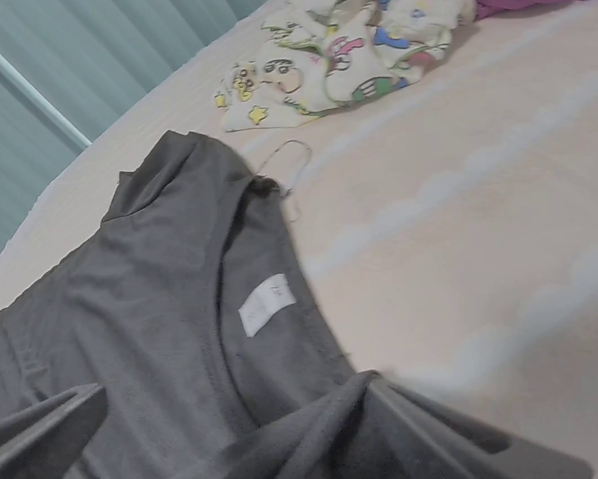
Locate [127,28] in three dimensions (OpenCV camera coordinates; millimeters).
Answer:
(-753, -1025, 1034)

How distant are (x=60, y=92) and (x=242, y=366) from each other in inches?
68.27

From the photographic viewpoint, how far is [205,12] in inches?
44.14

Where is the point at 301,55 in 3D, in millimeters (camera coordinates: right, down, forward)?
(9, -167, 244)

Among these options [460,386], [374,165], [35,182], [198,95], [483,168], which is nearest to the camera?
[460,386]

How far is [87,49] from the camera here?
1.014m

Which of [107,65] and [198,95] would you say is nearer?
[198,95]

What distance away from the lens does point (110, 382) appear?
152mm

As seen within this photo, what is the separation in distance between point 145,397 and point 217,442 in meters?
0.058

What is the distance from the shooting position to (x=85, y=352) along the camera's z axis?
18.0cm

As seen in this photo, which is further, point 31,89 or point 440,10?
point 31,89

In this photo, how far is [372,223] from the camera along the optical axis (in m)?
0.154

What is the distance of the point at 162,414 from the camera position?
12.7 centimetres

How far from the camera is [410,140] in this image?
177 millimetres

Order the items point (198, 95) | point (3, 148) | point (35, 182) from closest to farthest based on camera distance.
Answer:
point (198, 95)
point (3, 148)
point (35, 182)

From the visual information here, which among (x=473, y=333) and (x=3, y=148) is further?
(x=3, y=148)

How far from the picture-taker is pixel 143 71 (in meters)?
1.194

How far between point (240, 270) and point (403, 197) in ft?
0.326

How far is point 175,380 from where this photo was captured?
13.9cm

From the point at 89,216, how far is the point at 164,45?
1226mm

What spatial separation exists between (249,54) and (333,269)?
53.1cm

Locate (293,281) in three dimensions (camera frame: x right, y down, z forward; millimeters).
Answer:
(-2, 21, 148)

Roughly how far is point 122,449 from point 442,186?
0.222m
